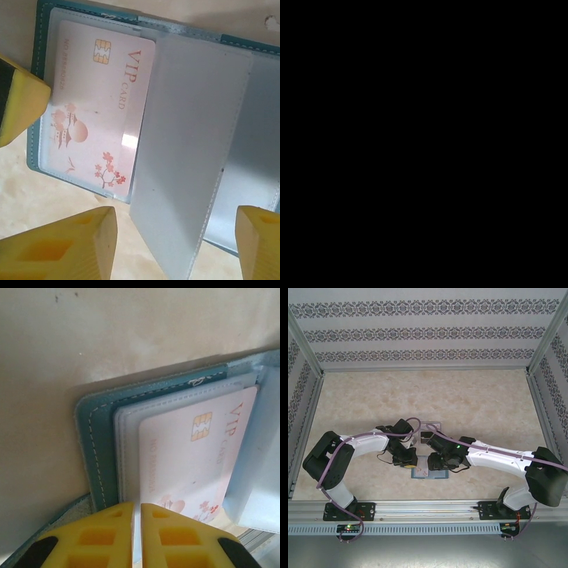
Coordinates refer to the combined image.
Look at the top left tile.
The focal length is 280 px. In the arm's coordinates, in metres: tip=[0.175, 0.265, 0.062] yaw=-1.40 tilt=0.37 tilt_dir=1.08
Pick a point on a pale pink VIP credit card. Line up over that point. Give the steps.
Pale pink VIP credit card: at (91, 105)
Where the gripper would land: (185, 201)
Offset right in the picture ≈ -0.060 m
Offset up in the picture ≈ 0.028 m
Picture right, in the arm's axes = (cos(yaw), sin(yaw)) = (cos(-1.40), sin(-1.40)) = (0.170, -0.985)
Picture up, in the arm's axes = (-sin(yaw), cos(yaw)) = (0.985, 0.170)
Move = offset right · picture right + offset up · picture up = -0.060 · (0.170, -0.985) + 0.028 · (0.985, 0.170) = (0.017, 0.064) m
New position = tip + move = (0.175, 0.265) + (0.017, 0.064) = (0.192, 0.329) m
Distance to move = √(0.017² + 0.064²) = 0.066 m
Lined up to begin with (within 0.02 m)? 0.066 ≥ 0.02, so no
